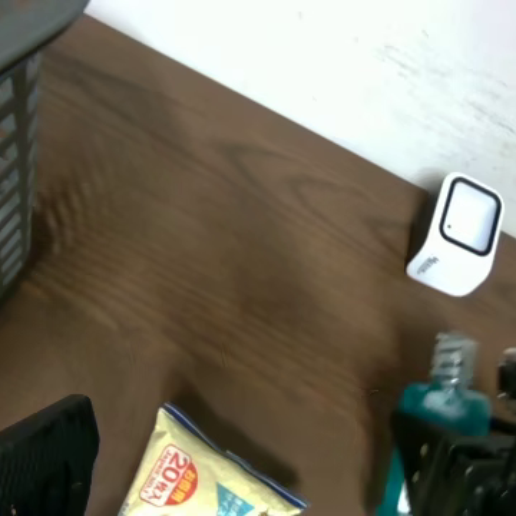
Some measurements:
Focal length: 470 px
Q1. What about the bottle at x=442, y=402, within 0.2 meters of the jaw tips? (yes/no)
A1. No.

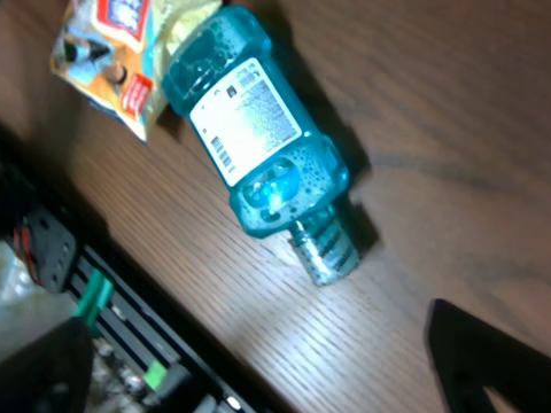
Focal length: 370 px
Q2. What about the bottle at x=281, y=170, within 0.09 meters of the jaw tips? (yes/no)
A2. No.

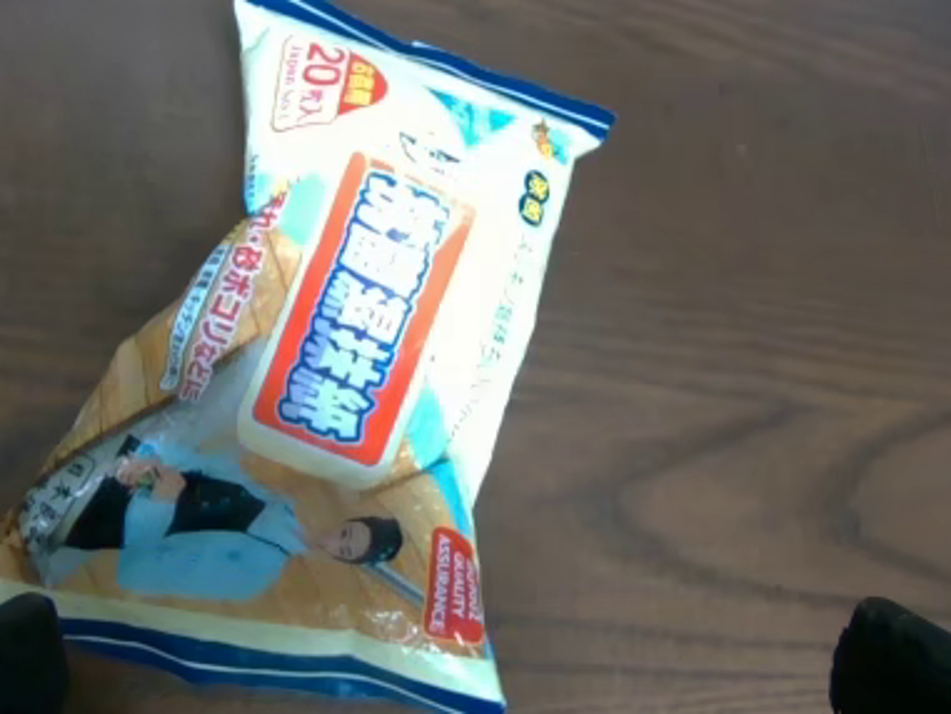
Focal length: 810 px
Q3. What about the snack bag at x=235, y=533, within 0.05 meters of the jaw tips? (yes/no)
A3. No.

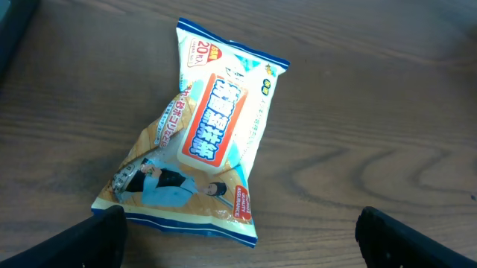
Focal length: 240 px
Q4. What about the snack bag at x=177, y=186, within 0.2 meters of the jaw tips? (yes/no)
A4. Yes.

